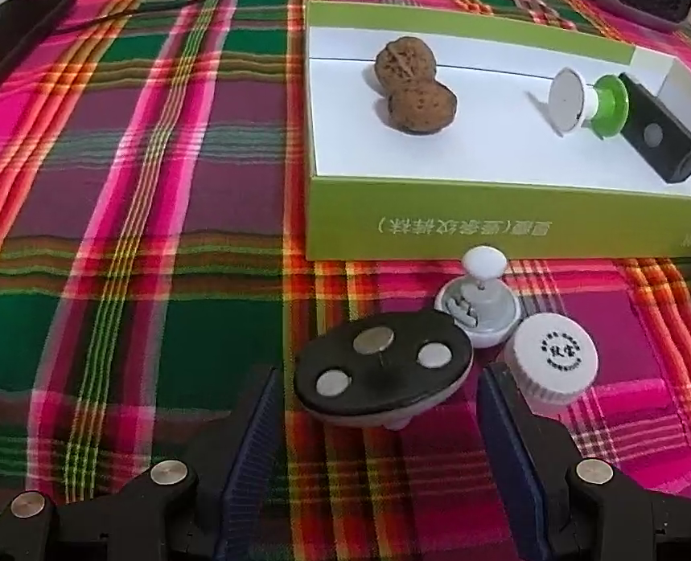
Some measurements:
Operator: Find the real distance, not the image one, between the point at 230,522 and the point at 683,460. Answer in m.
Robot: 0.135 meters
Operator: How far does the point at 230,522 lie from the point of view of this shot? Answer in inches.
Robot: 2.9 inches
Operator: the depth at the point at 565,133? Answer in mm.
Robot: 224 millimeters
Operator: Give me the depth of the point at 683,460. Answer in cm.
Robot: 12.3 centimeters
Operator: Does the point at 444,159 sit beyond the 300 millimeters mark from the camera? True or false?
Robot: False
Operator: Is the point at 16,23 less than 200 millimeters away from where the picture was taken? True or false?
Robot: False
